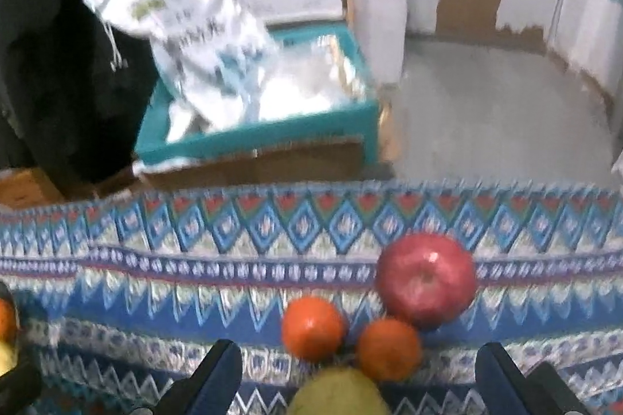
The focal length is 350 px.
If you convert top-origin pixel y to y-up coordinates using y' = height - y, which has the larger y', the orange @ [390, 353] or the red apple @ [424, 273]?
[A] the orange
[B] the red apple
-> B
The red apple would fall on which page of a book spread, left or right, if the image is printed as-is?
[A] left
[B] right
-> B
